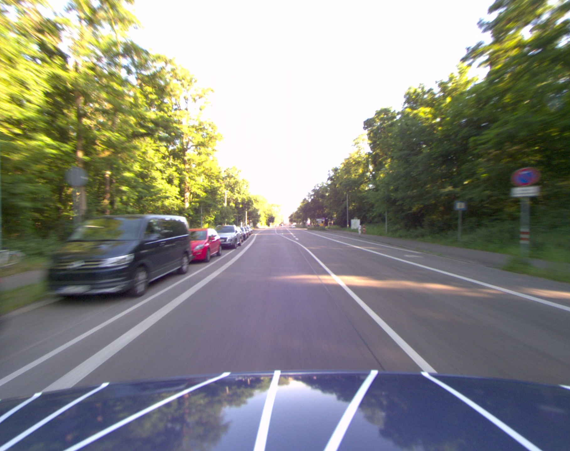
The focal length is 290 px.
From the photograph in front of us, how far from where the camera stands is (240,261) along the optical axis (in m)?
13.1

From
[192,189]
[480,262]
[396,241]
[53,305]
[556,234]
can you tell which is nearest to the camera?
[53,305]

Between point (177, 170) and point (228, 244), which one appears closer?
point (228, 244)

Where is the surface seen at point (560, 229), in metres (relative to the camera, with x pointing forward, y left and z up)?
(14.27, -13.30, -0.21)

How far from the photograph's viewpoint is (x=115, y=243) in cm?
635

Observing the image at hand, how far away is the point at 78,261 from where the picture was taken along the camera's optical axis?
5.70m

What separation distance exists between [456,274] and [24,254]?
54.2 feet

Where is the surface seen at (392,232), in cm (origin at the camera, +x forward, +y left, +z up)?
(3551, -1315, -86)

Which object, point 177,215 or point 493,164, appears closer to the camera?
point 493,164

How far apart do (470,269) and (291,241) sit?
676 inches

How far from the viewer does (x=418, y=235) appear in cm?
2833

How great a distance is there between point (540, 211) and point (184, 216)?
31.5m

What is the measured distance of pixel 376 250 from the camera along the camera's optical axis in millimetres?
18977

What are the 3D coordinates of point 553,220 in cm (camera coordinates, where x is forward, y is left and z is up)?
(1470, -1336, 25)

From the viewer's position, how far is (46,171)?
552 inches

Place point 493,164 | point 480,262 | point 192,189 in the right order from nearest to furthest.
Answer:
point 480,262 < point 493,164 < point 192,189

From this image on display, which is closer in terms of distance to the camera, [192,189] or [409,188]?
[409,188]

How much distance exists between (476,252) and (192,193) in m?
32.1

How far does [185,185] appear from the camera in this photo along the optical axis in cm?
3306

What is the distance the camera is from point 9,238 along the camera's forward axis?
44.9 ft

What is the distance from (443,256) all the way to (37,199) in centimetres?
1999

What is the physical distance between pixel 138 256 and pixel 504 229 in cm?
1791

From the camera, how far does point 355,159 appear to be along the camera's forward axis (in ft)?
186
